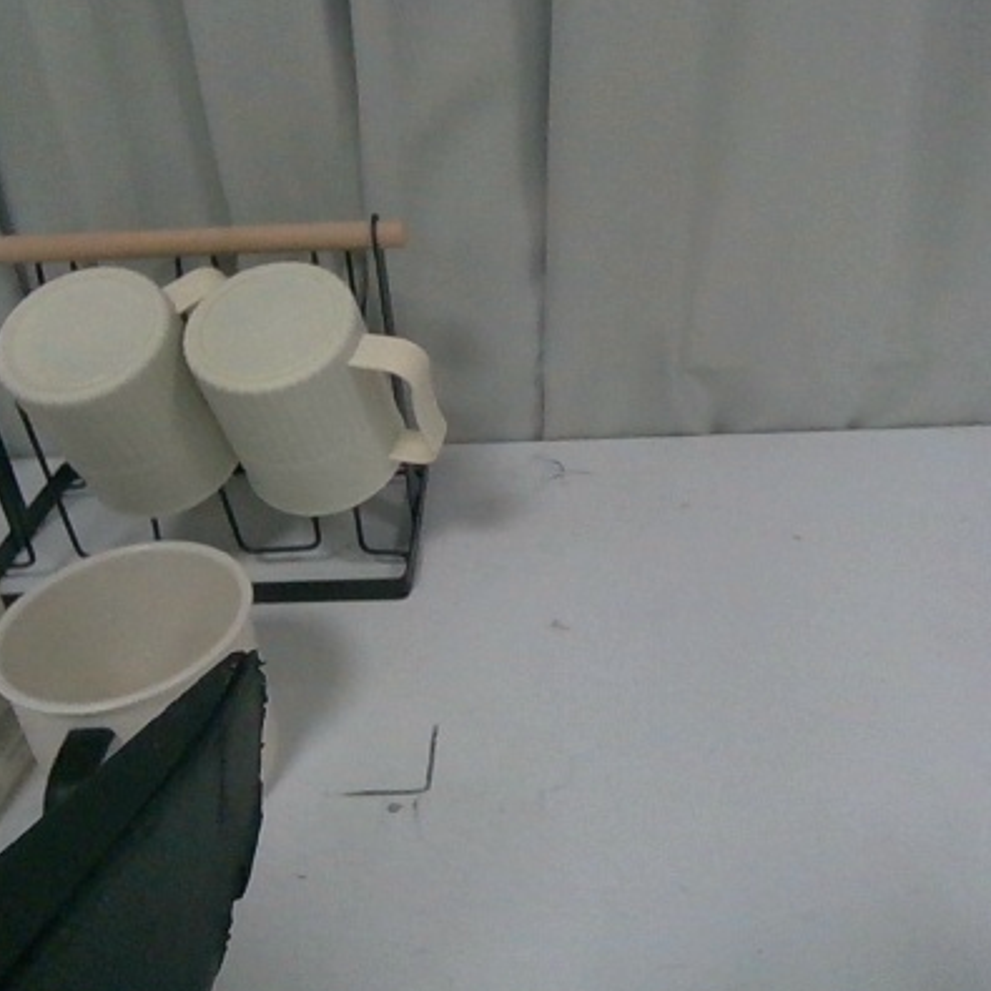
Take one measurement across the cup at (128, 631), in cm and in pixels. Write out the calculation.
Actual span ≈ 9.5 cm
Edges: (16, 710), (232, 559)
Span in pixels = √((232 - 16)² + (710 - 559)²) = 264 px
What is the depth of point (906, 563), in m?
0.527
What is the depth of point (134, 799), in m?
0.080
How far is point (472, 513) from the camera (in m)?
0.575
